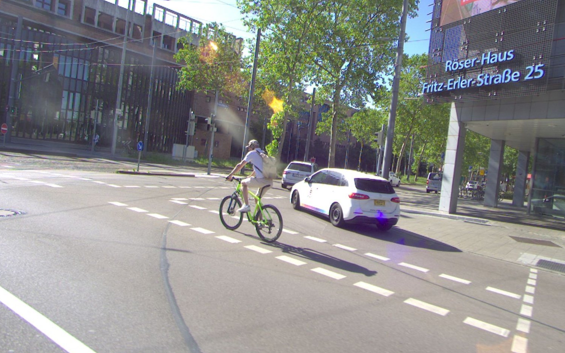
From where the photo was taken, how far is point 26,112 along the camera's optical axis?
37.0 meters

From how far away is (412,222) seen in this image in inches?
498

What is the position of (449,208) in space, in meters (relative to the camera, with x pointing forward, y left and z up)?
(15.53, -7.26, -1.34)

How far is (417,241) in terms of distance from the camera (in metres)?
9.61

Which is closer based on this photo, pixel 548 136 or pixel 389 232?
pixel 389 232

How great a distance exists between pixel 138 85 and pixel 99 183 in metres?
40.5

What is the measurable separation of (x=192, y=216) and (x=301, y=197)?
411cm

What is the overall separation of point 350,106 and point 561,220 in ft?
56.9

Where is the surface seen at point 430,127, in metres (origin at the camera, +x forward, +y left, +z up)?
(48.86, -20.27, 6.45)

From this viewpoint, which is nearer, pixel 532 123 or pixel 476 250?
pixel 476 250

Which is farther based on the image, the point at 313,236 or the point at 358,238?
the point at 358,238

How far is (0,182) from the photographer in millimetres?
11079

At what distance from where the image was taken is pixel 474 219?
1445 centimetres

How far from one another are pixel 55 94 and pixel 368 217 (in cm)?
4569

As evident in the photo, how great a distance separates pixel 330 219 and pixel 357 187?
4.69 feet

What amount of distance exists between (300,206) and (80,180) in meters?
7.15

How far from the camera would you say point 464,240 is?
10164 mm

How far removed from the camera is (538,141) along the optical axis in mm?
16731

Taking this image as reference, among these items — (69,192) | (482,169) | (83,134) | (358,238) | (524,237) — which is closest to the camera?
(358,238)

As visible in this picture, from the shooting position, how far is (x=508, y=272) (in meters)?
7.08

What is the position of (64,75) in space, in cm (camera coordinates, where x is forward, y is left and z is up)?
(4441, 2475, 1114)

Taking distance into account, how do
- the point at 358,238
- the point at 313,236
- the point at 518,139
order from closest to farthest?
1. the point at 313,236
2. the point at 358,238
3. the point at 518,139

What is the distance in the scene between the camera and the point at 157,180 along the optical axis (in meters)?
15.7
